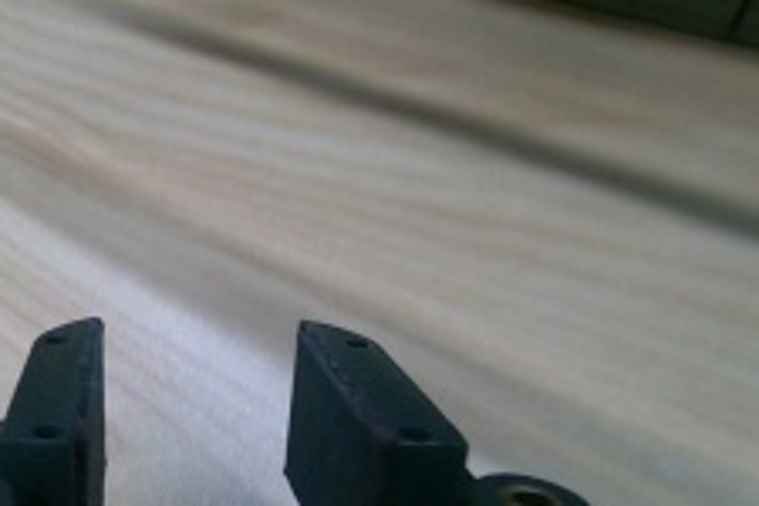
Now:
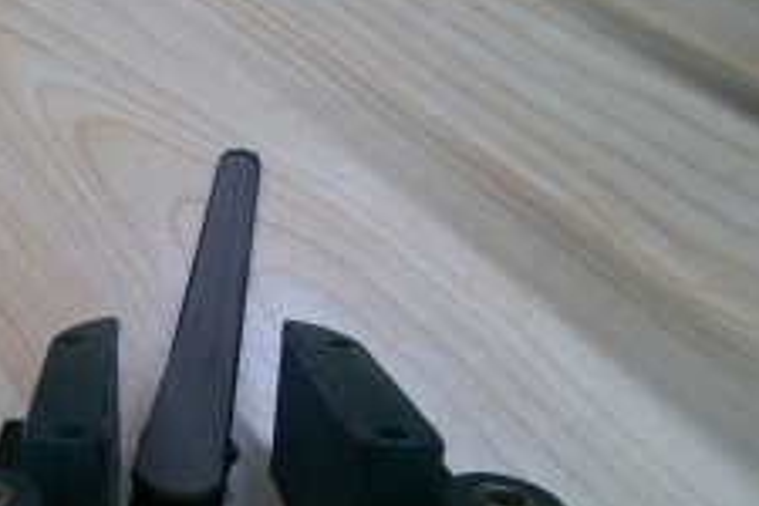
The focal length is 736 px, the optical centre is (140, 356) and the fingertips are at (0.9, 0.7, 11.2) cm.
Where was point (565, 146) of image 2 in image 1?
[41, 94]
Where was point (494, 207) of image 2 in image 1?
out of view
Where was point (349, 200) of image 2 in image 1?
out of view
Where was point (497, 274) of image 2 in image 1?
out of view
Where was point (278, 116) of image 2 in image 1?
out of view
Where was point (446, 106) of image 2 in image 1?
out of view
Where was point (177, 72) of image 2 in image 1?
out of view
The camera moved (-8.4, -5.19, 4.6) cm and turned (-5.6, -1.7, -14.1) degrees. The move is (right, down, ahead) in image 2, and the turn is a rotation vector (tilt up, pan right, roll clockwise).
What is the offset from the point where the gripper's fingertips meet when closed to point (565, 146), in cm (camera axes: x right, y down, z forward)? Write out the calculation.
Same point in image 1: (41, 94)
Lens distortion: small
With the camera's turn undone = (41, 94) rotated by (5.6, 1.7, 14.1) degrees = (138, -3)
Shift in x = 138 - 565 = -427 px
Pixels from centre = 138 - 140 = -2 px
Depth = (focal length · move right - pixels from centre · move ahead) / shift = (736 · (-8.4) - (-2) · 4.6) / (-427) = (-6182.4 - (-9.2)) / (-427) = -6173.2 / (-427) = 14.5 cm
Right of the camera = (x - centre x) · depth / focal length = (565 - 140) · 14.5 / 736 = 8.4 cm
Down from the camera = (y - centre y) · depth / focal length = (146 - 356) · 14.5 / 736 = -4.1 cm
From the fingertips = (right, down, depth) - fingertips = (8.4, -4.1, 14.5) - (0.9, 0.7, 11.2) = (7.5, -4.8, 3.3) cm
Is that point where the fingertips would close? no
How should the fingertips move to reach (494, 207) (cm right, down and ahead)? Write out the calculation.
Same point in image 1: out of view, so can't triangulate
Depth by eye ≈ 13.5 cm
Right of the camera = (x - centre x) · depth / focal length = (494 - 140) · 13.5 / 736 = 6.5 cm
Down from the camera = (y - centre y) · depth / focal length = (207 - 356) · 13.5 / 736 = -2.7 cm
From the fingertips = (right, down, depth) - fingertips = (6.5, -2.7, 13.5) - (0.9, 0.7, 11.2) = (5.6, -3.4, 2.3) cm
Is that point where the fingertips would close? no
